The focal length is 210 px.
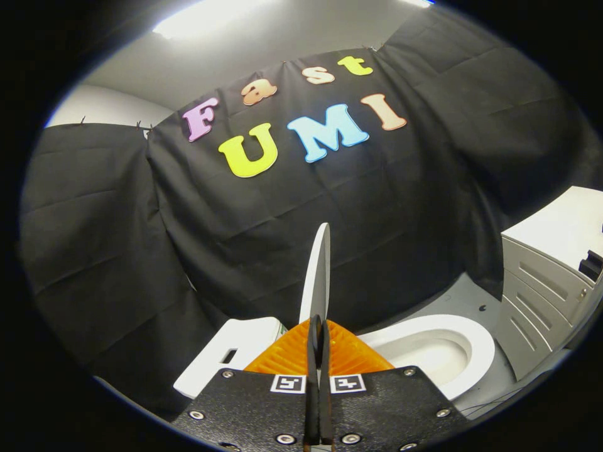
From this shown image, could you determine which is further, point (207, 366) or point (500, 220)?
point (500, 220)

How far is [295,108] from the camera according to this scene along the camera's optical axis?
0.954 metres

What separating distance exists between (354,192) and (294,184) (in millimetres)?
296

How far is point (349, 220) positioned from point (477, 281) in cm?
93.8

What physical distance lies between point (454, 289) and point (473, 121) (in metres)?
1.131

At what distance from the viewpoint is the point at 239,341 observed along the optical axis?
0.425m

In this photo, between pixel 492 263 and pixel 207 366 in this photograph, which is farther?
pixel 492 263

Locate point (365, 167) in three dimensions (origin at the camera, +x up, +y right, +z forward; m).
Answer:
(0.340, 0.310, 0.954)

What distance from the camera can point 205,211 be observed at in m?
1.004

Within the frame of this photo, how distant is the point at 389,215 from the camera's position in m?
0.969

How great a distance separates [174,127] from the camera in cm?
99.4

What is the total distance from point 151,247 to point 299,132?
1040mm

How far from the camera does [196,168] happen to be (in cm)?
99.6

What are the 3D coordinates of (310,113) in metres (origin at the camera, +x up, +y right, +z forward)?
(0.689, 0.031, 0.951)

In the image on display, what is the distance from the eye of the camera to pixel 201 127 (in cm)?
99.1

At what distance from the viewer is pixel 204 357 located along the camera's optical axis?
1.167 ft

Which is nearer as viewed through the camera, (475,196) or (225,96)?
(475,196)

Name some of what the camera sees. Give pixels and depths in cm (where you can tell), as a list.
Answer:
- white drawer cabinet [549, 275]
- black cloth wall [178, 250]: 102.2 cm
- white toilet lid [319, 270]
- white cistern [235, 352]: 39.6 cm
